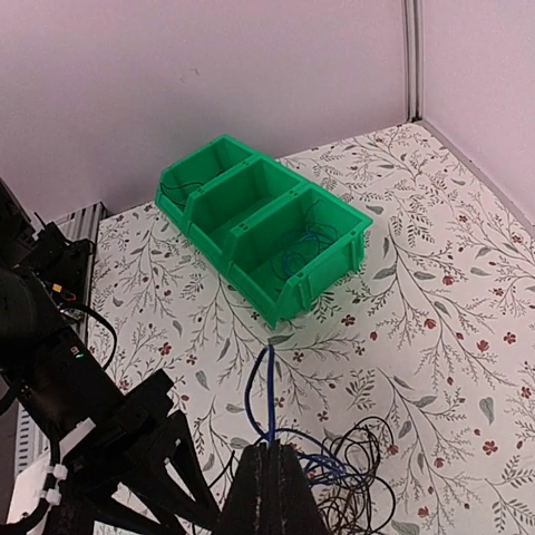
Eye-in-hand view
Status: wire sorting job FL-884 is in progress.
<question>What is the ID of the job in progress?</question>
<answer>FL-884</answer>
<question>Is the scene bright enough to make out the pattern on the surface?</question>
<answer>Yes, it is well lit.</answer>
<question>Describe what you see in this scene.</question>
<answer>A green bin with three compartments sits on a surface covered in a floral pattern, with thin wires in some of its compartments. Black gripper fingers at the bottom are near a tangle of blue and dark wires, and more black robot hardware is visible on the left. Plain pale walls meet in a corner behind the bin.</answer>
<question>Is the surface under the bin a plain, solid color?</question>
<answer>No, it has a floral pattern.</answer>
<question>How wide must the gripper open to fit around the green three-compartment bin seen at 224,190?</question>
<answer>The width of the green three-compartment bin seen at 224,190 is 18.7 cm.</answer>
